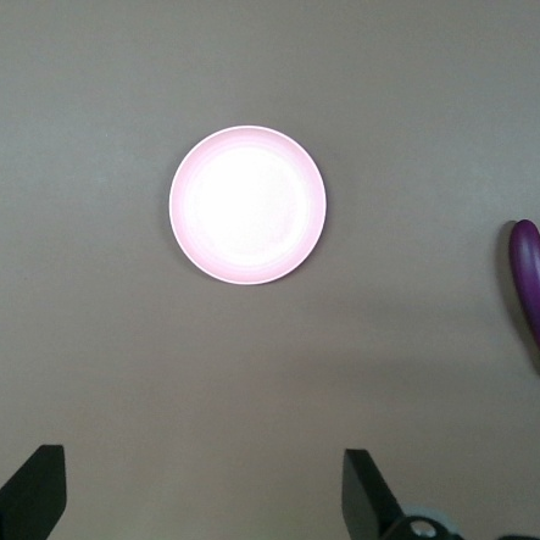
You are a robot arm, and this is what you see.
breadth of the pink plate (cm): 20
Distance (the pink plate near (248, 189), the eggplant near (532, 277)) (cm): 37
